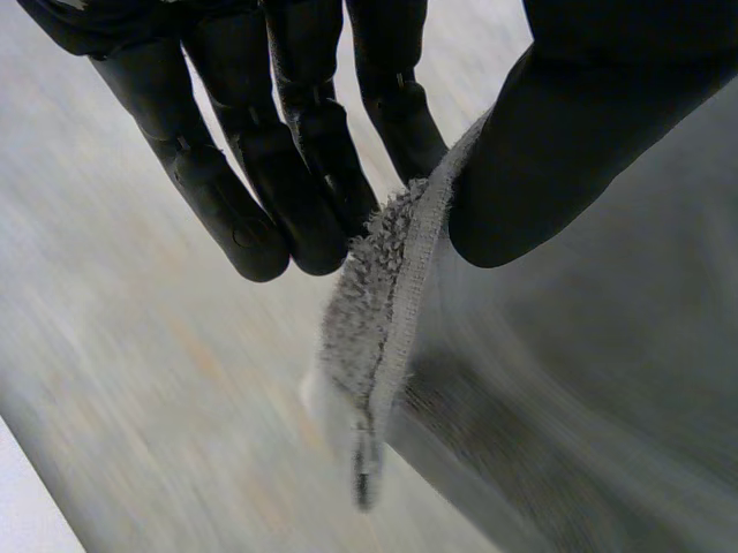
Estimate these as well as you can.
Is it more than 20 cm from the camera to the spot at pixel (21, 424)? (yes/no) Yes
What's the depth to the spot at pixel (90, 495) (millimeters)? 526 mm
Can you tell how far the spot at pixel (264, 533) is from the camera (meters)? 0.513 m
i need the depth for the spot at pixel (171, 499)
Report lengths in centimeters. 52.3 cm
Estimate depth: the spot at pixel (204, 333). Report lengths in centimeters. 56.2 cm
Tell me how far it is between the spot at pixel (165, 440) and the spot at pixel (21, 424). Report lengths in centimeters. 18.0 cm
